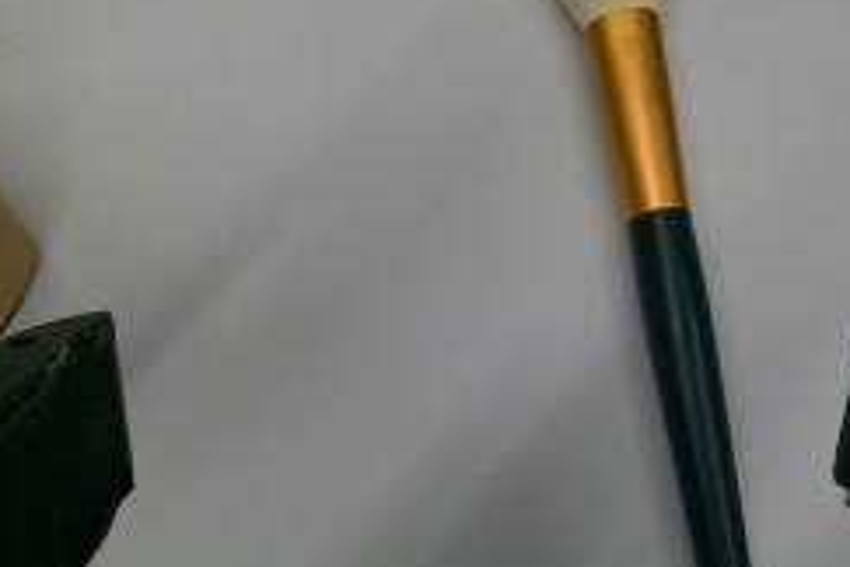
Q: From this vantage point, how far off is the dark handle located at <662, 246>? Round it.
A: The depth is 15 cm.
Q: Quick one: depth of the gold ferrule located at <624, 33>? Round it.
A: 16 cm or so.
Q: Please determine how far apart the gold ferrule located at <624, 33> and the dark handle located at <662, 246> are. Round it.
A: Just about 5 cm.
